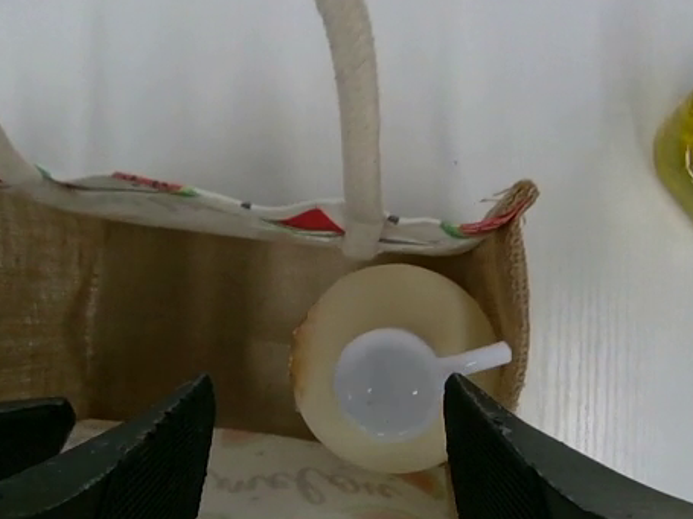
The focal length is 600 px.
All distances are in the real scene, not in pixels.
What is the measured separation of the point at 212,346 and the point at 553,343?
0.186 metres

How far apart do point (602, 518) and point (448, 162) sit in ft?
0.925

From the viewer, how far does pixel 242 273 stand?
0.334 meters

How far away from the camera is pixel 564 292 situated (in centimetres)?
31.9

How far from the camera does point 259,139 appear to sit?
34.6 centimetres

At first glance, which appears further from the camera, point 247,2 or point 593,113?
point 247,2

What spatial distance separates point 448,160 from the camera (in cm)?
33.3

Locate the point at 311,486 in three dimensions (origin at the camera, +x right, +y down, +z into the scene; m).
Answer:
(-0.014, 0.090, 0.231)

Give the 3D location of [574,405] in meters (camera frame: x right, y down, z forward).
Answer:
(0.121, 0.078, 0.312)

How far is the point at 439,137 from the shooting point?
33.5 centimetres

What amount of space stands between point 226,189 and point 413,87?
120 mm

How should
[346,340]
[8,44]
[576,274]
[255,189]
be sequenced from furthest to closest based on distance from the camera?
[8,44] > [255,189] > [576,274] > [346,340]

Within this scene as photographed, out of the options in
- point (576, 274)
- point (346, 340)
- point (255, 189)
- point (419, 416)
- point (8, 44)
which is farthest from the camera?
point (8, 44)

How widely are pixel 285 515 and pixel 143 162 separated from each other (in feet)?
0.750

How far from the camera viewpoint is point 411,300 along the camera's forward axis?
209 millimetres

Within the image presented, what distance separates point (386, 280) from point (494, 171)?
0.469 ft

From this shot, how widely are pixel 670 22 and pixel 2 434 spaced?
1.199 feet

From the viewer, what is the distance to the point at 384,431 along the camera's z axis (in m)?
0.157

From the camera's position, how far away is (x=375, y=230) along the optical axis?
0.588 feet

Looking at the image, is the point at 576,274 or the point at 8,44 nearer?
the point at 576,274

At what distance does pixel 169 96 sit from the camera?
1.163 ft

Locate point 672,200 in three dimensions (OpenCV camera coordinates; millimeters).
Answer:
(173, -31, 319)

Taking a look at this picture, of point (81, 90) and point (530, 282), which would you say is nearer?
point (530, 282)
